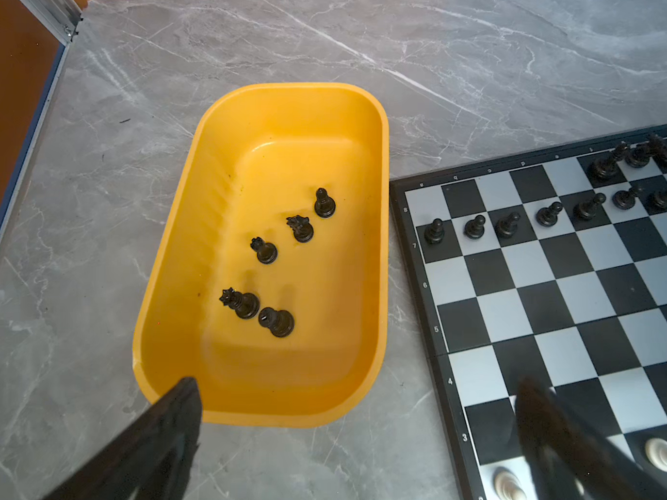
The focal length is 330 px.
(1) Teleop check — nudging the hand 42 centimetres forward, would it still be short of the yellow tray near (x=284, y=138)?
Solution: no
(2) What direction, left or right, puts the gripper in line with the yellow tray?
Solution: Easy: left.
(3) Along the direction of approach, how far does the board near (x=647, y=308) lie ahead of the tips?
Solution: 12.0 centimetres along the approach axis.
(4) What lateral offset separates the board from the gripper's fingertips?
Solution: My estimate is 21.5 centimetres right.
